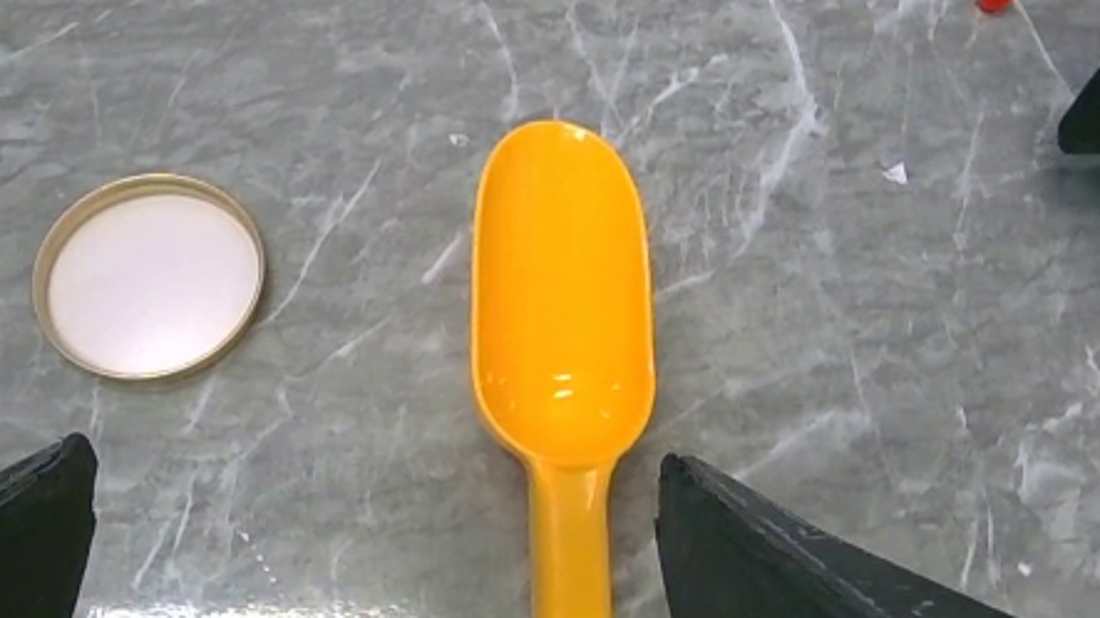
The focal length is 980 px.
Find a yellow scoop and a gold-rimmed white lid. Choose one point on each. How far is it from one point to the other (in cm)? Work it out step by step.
Yellow scoop: pixel (562, 318), depth ≈ 32.9 cm
Gold-rimmed white lid: pixel (150, 274), depth ≈ 36.8 cm
Difference across the image ≈ 15.1 cm
Depth difference = 36.8 - 32.9 = 3.9 cm
Total distance = sqrt(difference across the image^2 + depth difference^2) = sqrt(15.1^2 + 3.9^2) = 15.6 cm
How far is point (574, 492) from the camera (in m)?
0.29
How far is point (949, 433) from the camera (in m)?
0.34
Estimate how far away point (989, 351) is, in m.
0.36
